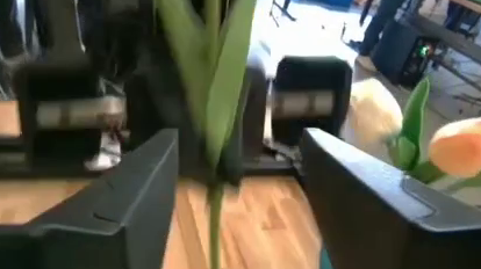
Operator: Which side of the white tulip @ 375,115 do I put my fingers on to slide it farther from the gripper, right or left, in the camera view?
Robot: Left
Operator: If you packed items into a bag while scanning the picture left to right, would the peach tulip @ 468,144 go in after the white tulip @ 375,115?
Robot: Yes
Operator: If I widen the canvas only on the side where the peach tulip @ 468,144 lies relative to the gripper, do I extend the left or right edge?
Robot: Right
